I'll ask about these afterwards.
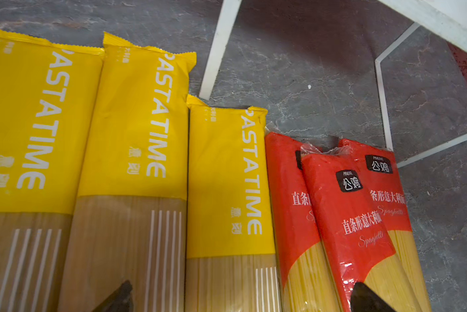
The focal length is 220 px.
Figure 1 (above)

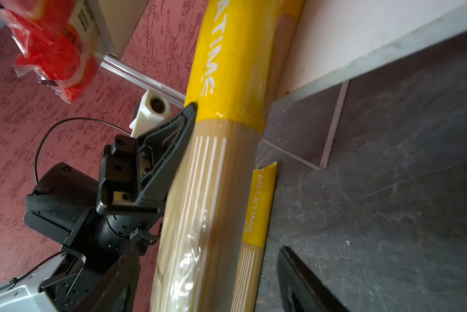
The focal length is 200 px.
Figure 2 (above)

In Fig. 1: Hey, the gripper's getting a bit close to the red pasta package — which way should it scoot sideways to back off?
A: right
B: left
B
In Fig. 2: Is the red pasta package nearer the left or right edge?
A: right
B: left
B
